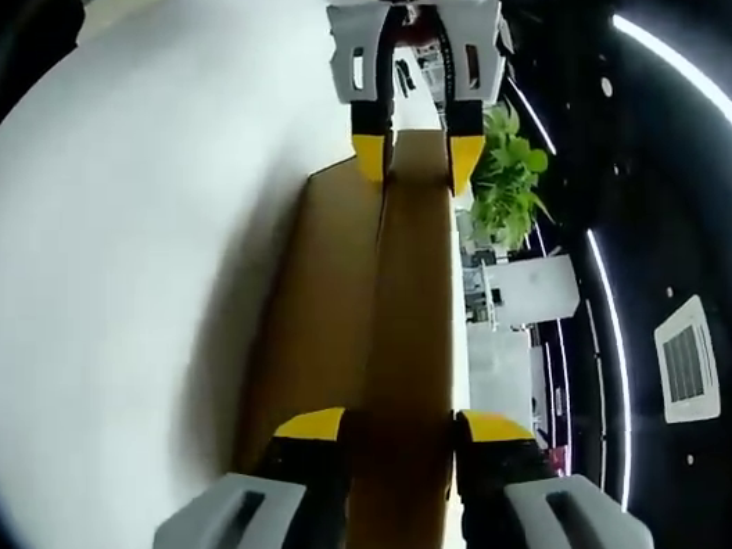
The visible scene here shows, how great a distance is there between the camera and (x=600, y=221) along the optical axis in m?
3.055

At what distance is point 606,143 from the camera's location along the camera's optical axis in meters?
2.383

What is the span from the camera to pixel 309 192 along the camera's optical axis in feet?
0.844

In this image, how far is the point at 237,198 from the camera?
0.193 meters

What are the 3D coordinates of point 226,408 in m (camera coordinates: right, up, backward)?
(-0.089, -0.082, -0.154)

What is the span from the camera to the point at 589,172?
3.023 m

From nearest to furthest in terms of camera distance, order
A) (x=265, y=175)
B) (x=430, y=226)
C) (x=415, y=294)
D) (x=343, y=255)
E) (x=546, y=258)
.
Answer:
(x=415, y=294)
(x=430, y=226)
(x=343, y=255)
(x=265, y=175)
(x=546, y=258)

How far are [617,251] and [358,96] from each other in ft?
13.630

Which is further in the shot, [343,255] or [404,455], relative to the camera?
[343,255]

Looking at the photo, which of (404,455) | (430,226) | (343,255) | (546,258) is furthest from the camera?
(546,258)

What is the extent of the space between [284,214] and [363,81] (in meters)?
0.130

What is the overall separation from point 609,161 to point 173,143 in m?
4.077

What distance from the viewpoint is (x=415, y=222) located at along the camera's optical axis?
0.164m

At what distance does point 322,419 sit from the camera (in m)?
0.096

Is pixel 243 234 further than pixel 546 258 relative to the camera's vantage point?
No

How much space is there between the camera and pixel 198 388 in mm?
141

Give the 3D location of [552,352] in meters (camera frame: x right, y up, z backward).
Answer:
(3.643, -1.542, -4.764)

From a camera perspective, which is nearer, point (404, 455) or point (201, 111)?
point (404, 455)

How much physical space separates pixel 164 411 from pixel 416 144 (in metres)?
0.256

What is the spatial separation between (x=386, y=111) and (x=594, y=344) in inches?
222.15

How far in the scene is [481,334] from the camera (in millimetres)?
1127

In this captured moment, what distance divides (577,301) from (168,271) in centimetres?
616.9

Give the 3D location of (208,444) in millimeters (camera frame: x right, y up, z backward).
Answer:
(-96, -99, -134)
